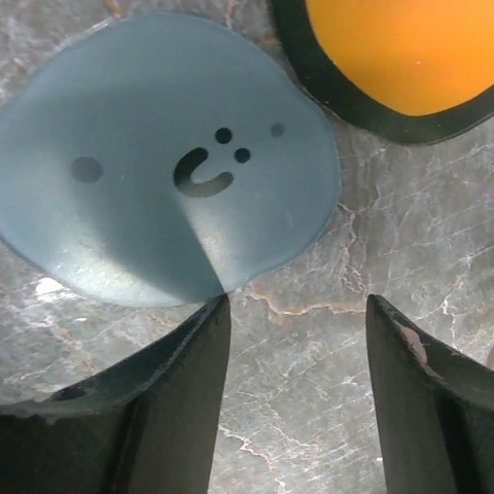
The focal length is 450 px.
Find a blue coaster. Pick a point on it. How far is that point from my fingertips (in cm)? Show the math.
Where the fingertips would meet: at (295, 304), depth: about 14.9 cm
Blue coaster: at (156, 160), depth: about 11.0 cm
Forward = object depth - fingertip depth = 11.0 - 14.9 = -3.9 cm
Right of the fingertips: about -3.4 cm
Down from the fingertips: about -4.1 cm
Total distance = sqrt(forward^2 + right^2 + down^2) = sqrt((-3.9)^2 + (-3.4)^2 + (-4.1)^2) = 6.6 cm
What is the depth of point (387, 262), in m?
0.163
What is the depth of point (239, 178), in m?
0.121
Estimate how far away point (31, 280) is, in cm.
12.1
